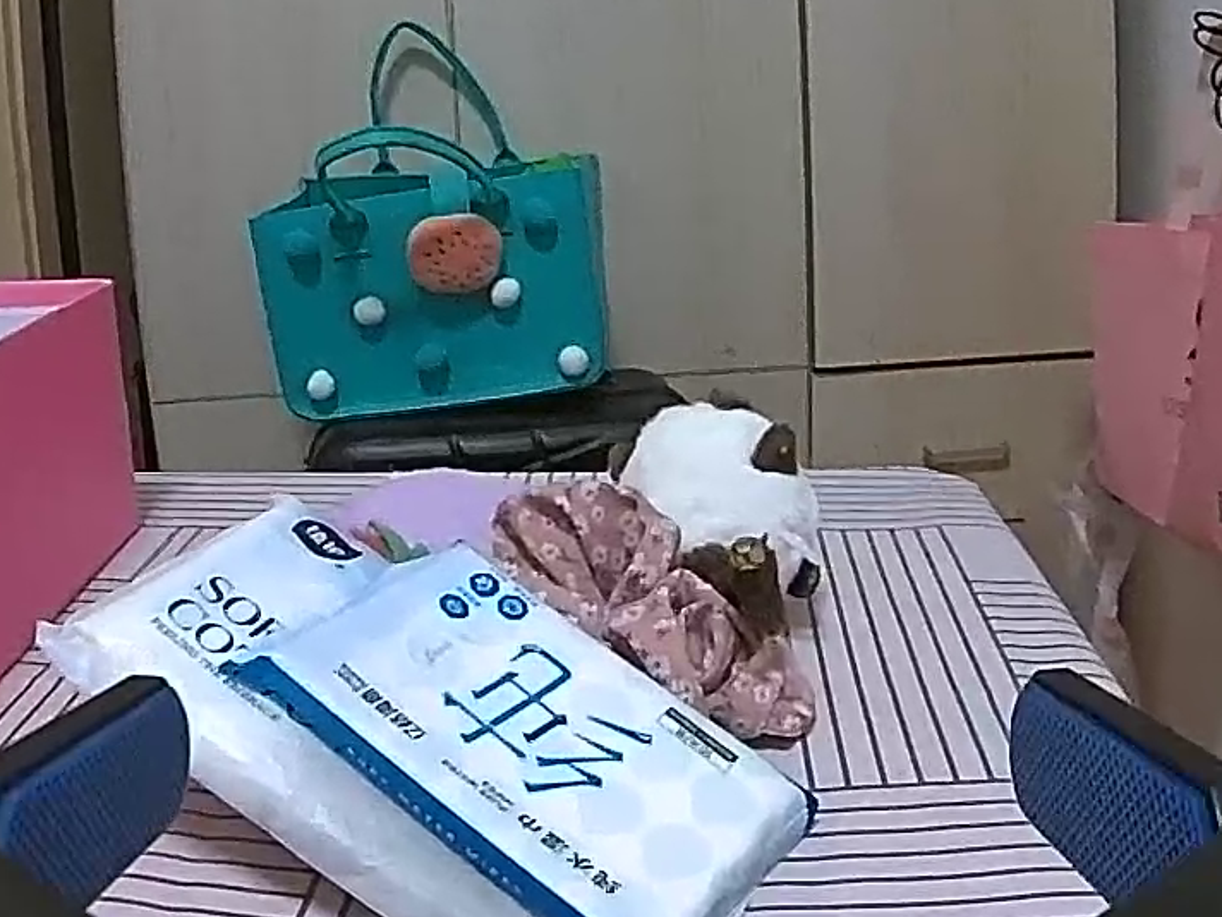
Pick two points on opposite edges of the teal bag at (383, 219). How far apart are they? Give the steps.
Real size ~ 30.9 cm
Edge pixels: (252, 237), (599, 191)
Apparent size = sqrt((599 - 252)**2 + (237 - 191)**2) = 350 px
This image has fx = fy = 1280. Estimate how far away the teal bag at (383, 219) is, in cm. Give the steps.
Distance = focal length * real size / apparent size = 1280 * 30.9 / 350 = 113.0 cm
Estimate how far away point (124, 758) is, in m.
0.113
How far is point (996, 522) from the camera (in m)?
0.517
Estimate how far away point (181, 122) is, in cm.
124.3
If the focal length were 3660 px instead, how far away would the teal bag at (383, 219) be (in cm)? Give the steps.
Distance = focal length * real size / apparent size = 3660 * 30.9 / 350 = 323.1 cm
